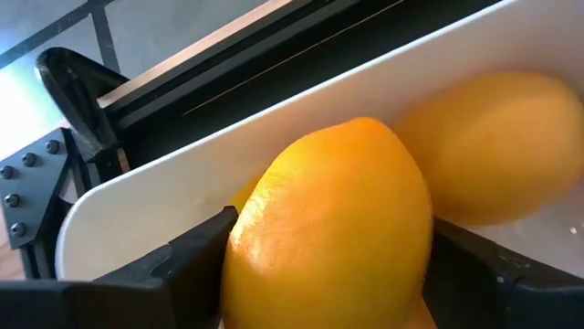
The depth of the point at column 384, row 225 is 7cm.
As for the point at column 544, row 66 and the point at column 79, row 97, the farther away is the point at column 79, row 97.
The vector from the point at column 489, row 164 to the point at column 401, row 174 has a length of 4cm.
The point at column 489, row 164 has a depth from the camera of 10cm.
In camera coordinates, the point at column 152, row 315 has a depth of 5cm.
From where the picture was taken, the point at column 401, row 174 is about 8cm away.
